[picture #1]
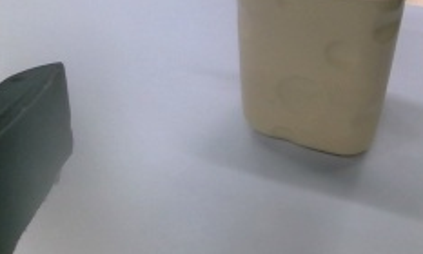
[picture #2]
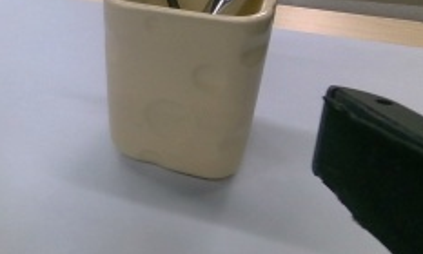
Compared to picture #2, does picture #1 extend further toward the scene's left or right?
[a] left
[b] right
[a] left
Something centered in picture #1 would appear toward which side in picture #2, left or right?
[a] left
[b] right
[a] left
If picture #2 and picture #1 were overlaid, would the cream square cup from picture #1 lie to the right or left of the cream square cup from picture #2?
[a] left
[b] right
[b] right
